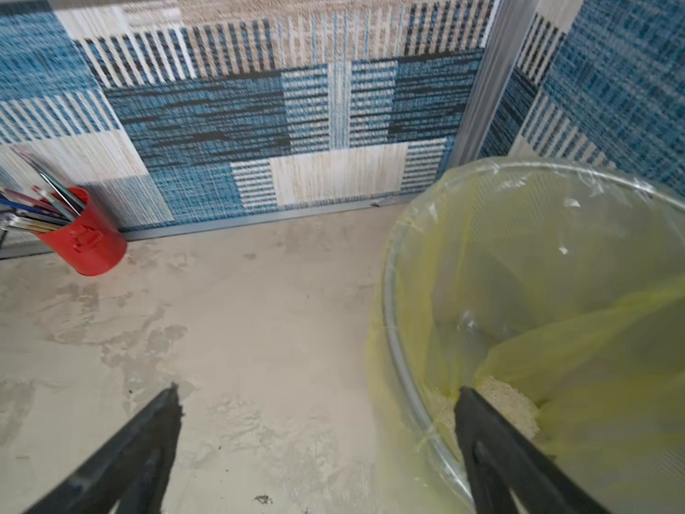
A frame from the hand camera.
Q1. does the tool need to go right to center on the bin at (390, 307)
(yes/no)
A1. Yes.

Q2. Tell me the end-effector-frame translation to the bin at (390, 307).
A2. 4.3 centimeters to the right, 3.5 centimeters down, 9.1 centimeters forward.

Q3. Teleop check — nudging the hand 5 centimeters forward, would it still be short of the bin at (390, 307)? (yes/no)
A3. Yes.

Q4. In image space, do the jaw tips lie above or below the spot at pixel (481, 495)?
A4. Above.

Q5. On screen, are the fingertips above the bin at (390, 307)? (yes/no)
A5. No.

